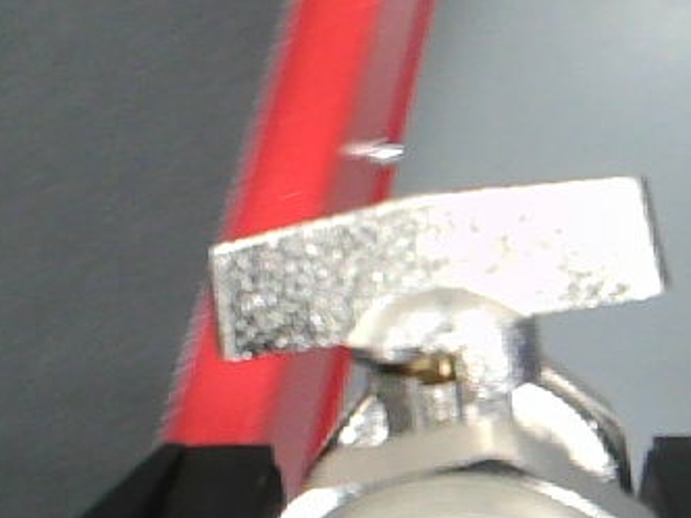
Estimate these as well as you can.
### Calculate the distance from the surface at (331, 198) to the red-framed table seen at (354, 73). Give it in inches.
1.9 in

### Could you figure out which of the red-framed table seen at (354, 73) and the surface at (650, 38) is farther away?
the surface at (650, 38)

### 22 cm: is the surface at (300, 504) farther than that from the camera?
nope

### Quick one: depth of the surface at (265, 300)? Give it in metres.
0.151 m

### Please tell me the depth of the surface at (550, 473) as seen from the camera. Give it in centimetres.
10.6 cm

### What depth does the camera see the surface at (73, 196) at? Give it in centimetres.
37.1 cm

